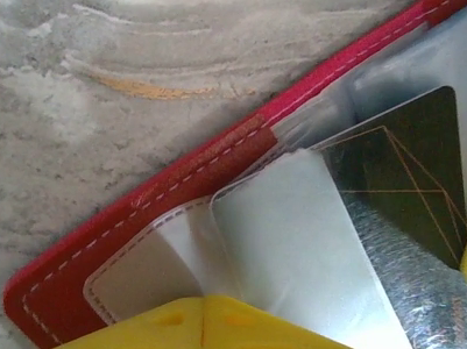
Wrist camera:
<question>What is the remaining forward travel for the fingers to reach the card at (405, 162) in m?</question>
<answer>0.014 m</answer>
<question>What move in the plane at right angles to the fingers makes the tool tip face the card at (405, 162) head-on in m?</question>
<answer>Right by 0.041 m, up by 0.029 m</answer>
